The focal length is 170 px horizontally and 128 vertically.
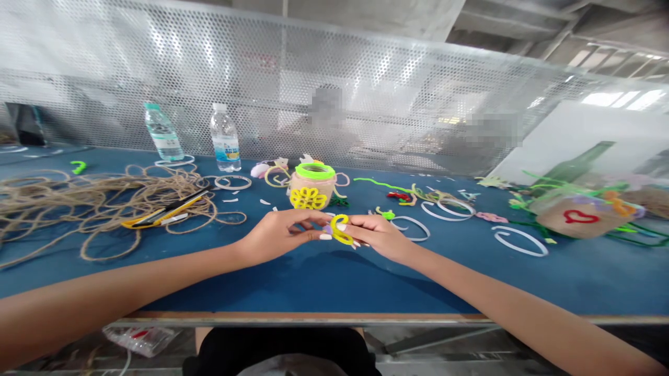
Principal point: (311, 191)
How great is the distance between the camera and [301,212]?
8.42 inches

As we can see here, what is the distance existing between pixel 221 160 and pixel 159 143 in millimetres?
229

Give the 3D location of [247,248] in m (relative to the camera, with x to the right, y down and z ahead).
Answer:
(-0.071, 0.085, 0.185)

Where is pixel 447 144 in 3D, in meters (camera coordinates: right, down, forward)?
(0.820, -0.369, 0.994)

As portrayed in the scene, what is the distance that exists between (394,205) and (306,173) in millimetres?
284

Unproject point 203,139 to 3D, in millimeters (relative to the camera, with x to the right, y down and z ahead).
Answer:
(-398, -253, 617)

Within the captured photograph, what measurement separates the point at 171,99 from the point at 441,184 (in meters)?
1.09

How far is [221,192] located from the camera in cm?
40.0

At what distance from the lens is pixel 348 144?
80.5 centimetres

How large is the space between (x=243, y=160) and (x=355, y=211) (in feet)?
1.68

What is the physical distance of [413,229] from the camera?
0.35 metres

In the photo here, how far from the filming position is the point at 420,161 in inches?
33.54

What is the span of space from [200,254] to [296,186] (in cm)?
19.9

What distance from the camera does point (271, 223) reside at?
0.20 metres

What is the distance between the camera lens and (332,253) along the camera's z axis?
0.27m

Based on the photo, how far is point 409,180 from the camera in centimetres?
67.1

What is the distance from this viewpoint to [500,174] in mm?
727

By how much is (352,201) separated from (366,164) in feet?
1.26
